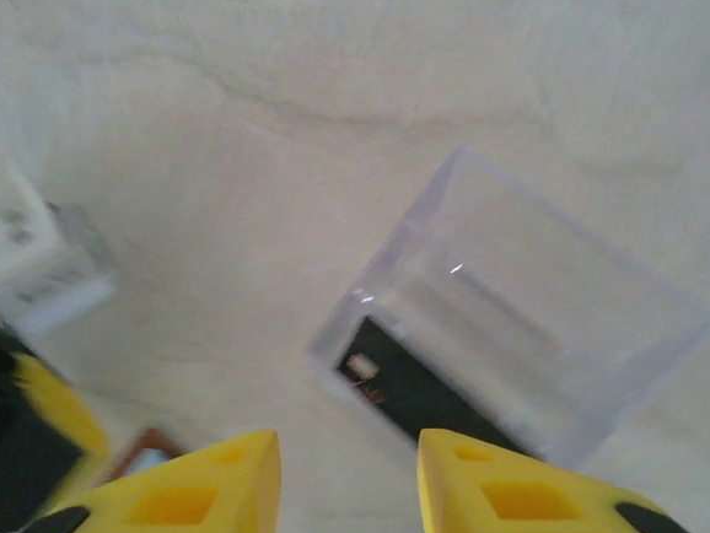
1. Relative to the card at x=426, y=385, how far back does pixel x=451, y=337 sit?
Pixel x=451, y=337 is farther from the camera than the card at x=426, y=385 by 40 mm.
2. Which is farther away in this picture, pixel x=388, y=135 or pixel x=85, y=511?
Of pixel x=388, y=135 and pixel x=85, y=511, the one with the larger depth is pixel x=388, y=135.
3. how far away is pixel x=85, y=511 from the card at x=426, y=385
The Euclidean distance from the card at x=426, y=385 to pixel x=85, y=511 measures 145 mm.
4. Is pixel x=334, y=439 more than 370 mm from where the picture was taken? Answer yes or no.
no
